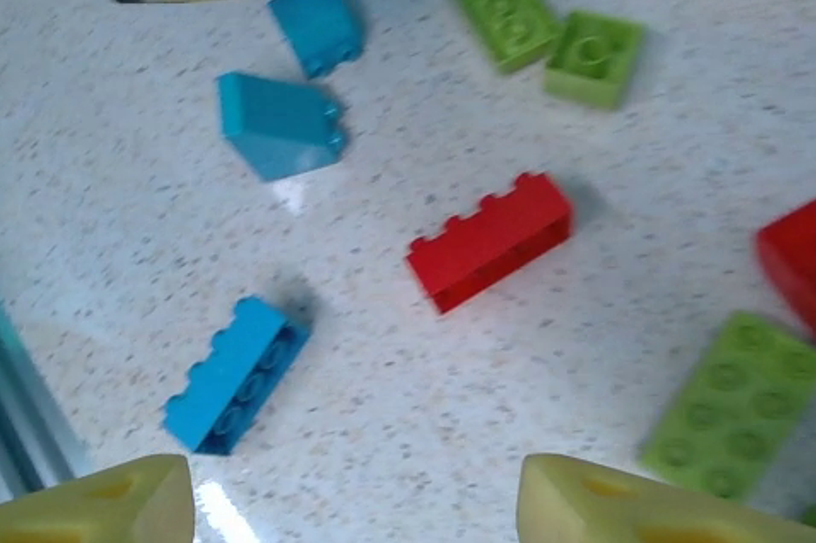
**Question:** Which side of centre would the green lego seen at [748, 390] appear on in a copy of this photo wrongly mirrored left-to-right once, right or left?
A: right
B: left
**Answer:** B

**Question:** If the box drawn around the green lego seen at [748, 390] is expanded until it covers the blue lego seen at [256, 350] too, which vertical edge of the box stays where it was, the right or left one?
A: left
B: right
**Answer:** B

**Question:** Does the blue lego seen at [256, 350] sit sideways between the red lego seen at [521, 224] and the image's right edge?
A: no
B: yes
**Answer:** A

